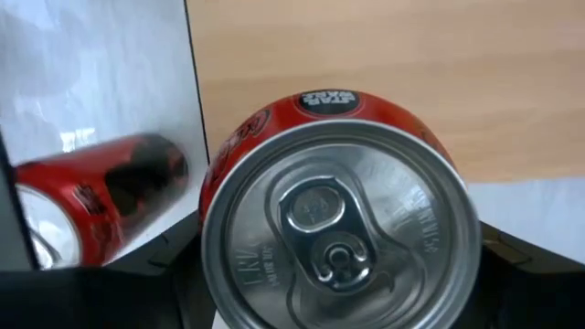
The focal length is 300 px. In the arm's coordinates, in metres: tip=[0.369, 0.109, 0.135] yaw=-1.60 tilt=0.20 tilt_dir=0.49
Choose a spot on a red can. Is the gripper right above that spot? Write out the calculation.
Red can: pixel (96, 191)
Where the gripper would land: (319, 214)
Offset right in the image: about -0.111 m
Offset up in the image: about -0.001 m
Image right, in the arm's axes = (cos(yaw), sin(yaw)) = (cos(-1.60), sin(-1.60)) = (-0.029, -1.000)
Image up, in the arm's axes = (-sin(yaw), cos(yaw)) = (1.000, -0.029)
Move = offset right * image right + offset up * image up = -0.111 * (-0.029, -1.000) + (-0.001) * (1.000, -0.029) = (0.002, 0.111) m
Goal = tip + move = (0.369, 0.109) + (0.002, 0.111) = (0.371, 0.220) m
Length of the move = sqrt(0.002^2 + 0.111^2) = 0.111 m
Lined up (within 0.02 m)? 0.111 >= 0.02, so no
